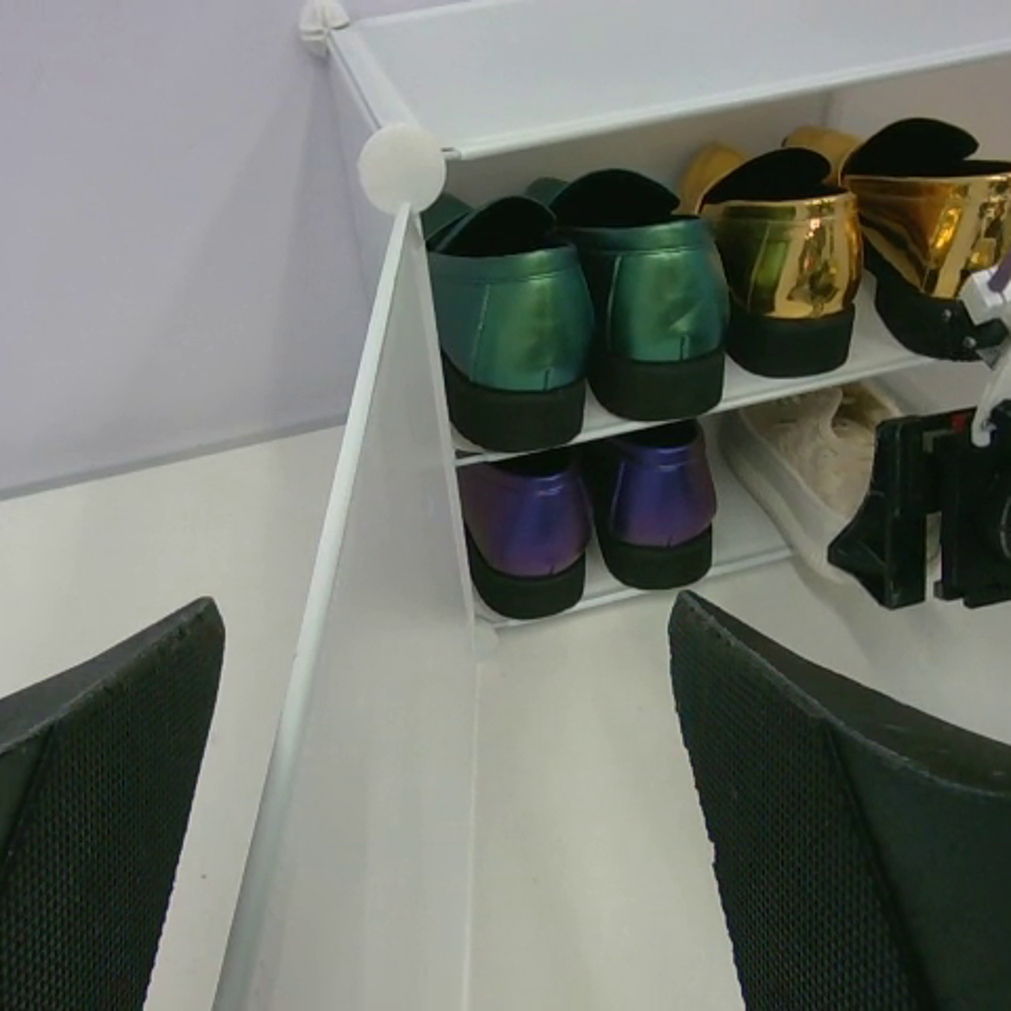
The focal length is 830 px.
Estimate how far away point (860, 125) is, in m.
0.548
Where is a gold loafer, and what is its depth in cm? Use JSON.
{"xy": [784, 226], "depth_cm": 45.1}
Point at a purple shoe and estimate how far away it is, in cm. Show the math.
Location: (653, 496)
Edge pixels: (596, 520), (714, 497)
Size in pixels = sqrt((714 - 596)^2 + (520 - 497)^2) = 120 px
Physical size ≈ 7.6 cm
Distance from the camera = focal length * physical size / size in pixels = 830 * 7.6 / 120 = 52.6 cm
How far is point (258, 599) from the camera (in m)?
0.603
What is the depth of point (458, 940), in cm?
40.0
